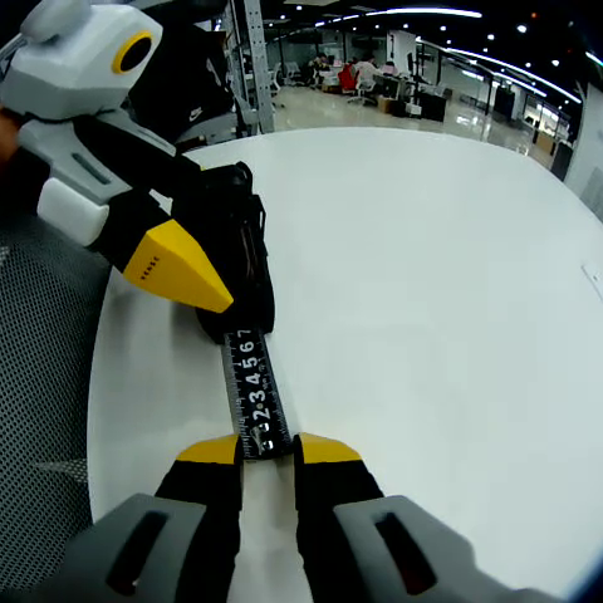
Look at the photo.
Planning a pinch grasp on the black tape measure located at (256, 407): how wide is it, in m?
Best guess: 0.024 metres.
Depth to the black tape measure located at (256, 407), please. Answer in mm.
Roughly 119 millimetres from the viewpoint.
